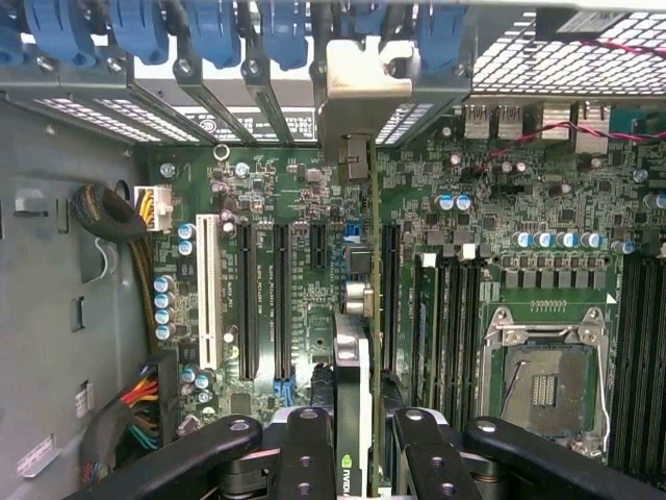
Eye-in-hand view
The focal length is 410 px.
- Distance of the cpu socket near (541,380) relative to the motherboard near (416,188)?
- The distance of the motherboard near (416,188) from the cpu socket near (541,380) is about 13.8 cm.
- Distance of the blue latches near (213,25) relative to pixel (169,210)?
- The distance of pixel (169,210) from the blue latches near (213,25) is about 13.3 cm.
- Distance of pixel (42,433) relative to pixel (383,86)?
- The distance of pixel (383,86) from pixel (42,433) is about 17.5 cm.
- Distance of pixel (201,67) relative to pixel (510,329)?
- The distance of pixel (510,329) from pixel (201,67) is about 21.1 cm.
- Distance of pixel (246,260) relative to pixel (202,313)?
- The distance of pixel (202,313) from pixel (246,260) is about 3.7 cm.
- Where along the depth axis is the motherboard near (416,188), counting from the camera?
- The motherboard near (416,188) appears at a camera distance of 23.3 cm.
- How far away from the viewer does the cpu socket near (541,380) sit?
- The distance between the camera and the cpu socket near (541,380) comes out to 24.4 cm.
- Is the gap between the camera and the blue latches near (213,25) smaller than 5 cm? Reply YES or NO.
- NO
